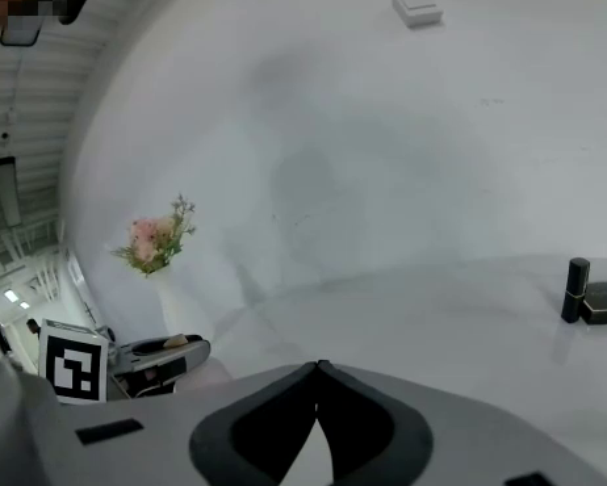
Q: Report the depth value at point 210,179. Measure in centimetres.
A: About 56.3 centimetres from the camera.
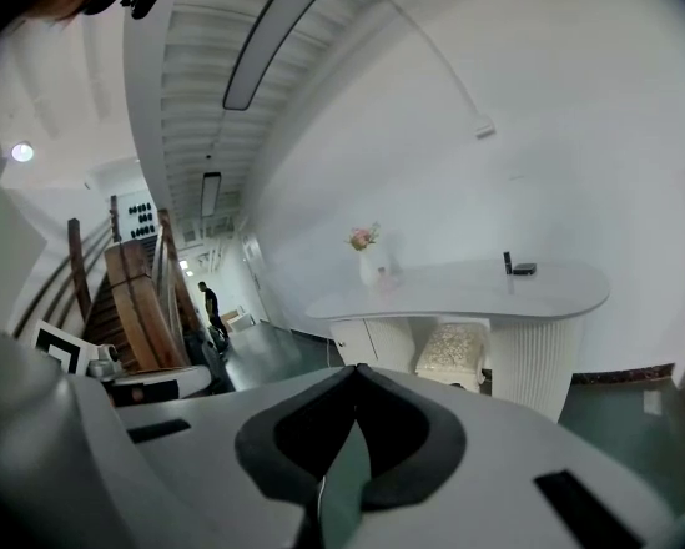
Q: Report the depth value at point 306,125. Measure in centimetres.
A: About 130.9 centimetres from the camera.
